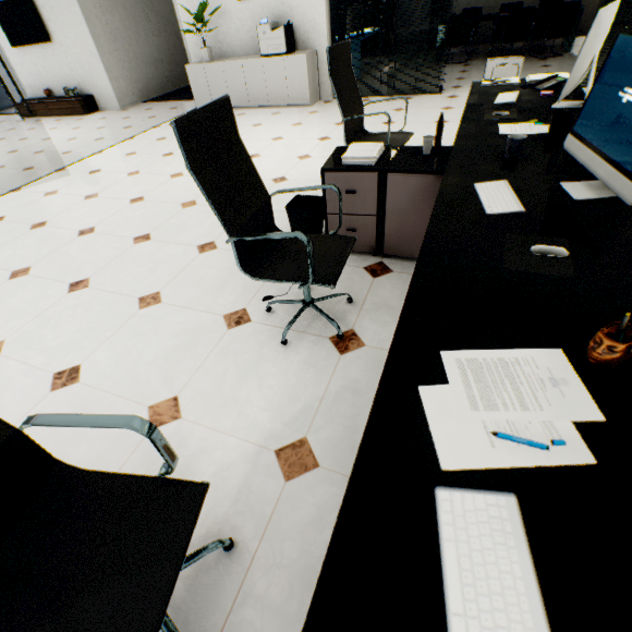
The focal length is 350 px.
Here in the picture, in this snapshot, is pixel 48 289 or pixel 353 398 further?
pixel 48 289

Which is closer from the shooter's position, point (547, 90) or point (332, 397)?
point (332, 397)

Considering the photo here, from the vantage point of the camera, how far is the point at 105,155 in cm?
561

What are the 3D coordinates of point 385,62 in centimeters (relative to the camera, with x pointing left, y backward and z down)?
(-185, -971, -687)

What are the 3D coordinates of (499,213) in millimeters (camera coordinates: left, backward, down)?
(-744, -1462, -418)

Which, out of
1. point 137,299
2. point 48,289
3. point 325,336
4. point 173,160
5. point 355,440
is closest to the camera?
point 355,440

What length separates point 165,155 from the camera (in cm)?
526

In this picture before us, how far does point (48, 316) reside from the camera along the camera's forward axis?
248 centimetres

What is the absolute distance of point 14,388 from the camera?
198 centimetres

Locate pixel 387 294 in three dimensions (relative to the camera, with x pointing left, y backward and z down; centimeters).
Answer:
(-47, -233, -14)

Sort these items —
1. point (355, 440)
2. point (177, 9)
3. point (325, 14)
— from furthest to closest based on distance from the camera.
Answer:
point (177, 9) > point (325, 14) > point (355, 440)

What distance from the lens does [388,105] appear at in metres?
6.15

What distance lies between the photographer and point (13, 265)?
311 centimetres

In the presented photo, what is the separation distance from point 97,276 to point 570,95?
154 inches

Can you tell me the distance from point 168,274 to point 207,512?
1933 millimetres

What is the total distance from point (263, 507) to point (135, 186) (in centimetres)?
434

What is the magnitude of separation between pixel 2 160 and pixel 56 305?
5.67 m

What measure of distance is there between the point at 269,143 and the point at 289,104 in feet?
7.15

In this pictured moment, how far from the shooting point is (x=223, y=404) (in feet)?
5.83

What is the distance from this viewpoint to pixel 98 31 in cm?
774

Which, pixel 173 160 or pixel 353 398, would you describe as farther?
pixel 173 160

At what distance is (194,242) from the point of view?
3.11 meters

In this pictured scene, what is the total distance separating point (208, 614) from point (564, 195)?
83.4 inches
